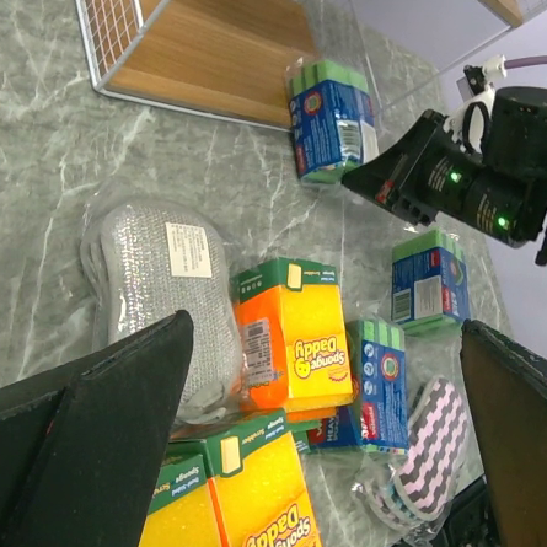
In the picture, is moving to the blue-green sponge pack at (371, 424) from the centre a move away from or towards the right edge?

towards

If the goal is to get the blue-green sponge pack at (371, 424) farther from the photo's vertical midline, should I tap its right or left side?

left

